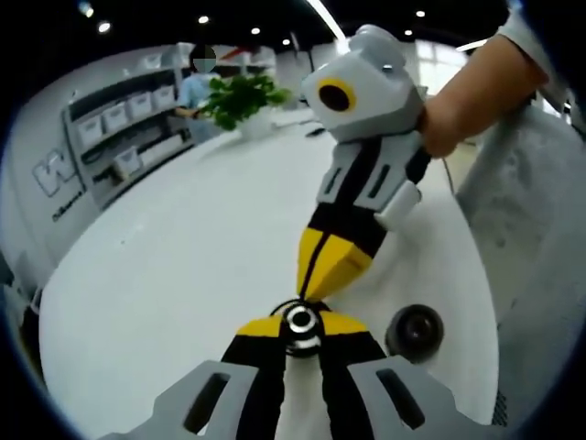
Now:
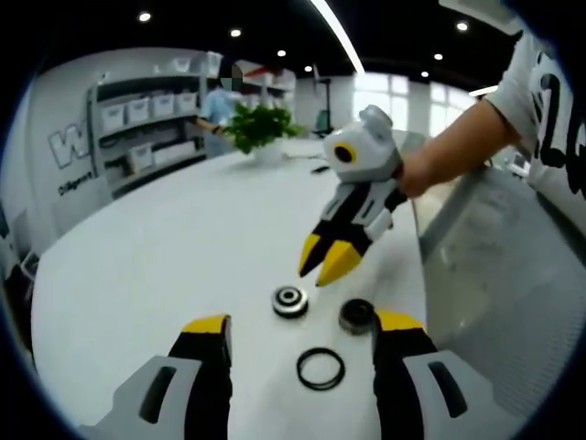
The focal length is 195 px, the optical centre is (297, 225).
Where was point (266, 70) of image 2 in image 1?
[243, 50]
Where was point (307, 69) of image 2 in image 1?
[285, 42]
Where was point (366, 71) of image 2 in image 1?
[347, 36]
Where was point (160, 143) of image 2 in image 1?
[145, 144]
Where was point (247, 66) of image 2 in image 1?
[222, 50]
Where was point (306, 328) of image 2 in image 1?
hidden
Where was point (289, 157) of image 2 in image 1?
[279, 126]
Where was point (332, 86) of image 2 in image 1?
[314, 54]
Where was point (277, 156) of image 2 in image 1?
[266, 127]
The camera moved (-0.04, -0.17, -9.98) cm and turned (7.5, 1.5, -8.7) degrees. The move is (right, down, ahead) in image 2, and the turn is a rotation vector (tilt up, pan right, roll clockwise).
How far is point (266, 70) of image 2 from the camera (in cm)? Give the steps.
Same point in image 1: (243, 50)
Lens distortion: too large to triangulate
Depth ≈ 296.3 cm
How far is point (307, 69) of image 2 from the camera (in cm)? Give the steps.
Same point in image 1: (285, 42)
Lens distortion: too large to triangulate
Depth ≈ 402.2 cm
